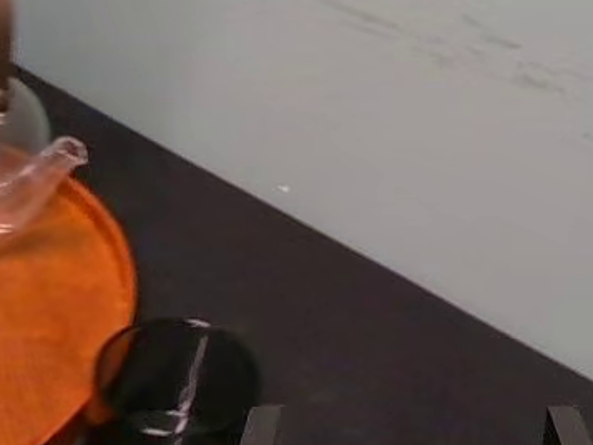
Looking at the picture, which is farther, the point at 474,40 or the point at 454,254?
the point at 454,254

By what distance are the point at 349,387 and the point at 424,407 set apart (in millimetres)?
45

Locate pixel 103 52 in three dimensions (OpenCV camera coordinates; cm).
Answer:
(-15.9, -14.2, 57.5)

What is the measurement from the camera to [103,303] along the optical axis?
1.242 feet

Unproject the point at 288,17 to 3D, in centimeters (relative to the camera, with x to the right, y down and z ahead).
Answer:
(-0.5, -14.5, 47.0)

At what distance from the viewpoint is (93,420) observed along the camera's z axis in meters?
0.27

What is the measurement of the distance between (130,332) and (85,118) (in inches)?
13.35

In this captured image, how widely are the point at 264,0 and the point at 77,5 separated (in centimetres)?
18.8

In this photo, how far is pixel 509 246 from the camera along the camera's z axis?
436 millimetres

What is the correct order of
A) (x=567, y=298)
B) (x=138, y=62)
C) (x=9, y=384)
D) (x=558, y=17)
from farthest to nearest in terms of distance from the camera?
(x=138, y=62) > (x=567, y=298) > (x=558, y=17) > (x=9, y=384)

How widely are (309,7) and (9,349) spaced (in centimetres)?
28.4

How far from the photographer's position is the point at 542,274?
0.43 metres

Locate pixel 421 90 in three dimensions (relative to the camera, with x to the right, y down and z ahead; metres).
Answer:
(0.084, -0.089, 0.433)

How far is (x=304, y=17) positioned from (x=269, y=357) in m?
0.24

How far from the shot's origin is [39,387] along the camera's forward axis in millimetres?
320

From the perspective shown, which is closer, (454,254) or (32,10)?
(454,254)

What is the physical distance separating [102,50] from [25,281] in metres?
0.26

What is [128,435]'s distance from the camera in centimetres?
25.1

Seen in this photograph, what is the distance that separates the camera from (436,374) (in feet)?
1.30

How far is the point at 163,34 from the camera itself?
0.53 meters

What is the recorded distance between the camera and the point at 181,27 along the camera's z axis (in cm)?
52.3

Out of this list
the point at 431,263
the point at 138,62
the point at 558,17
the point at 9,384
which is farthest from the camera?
the point at 138,62

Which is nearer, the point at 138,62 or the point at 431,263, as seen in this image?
the point at 431,263
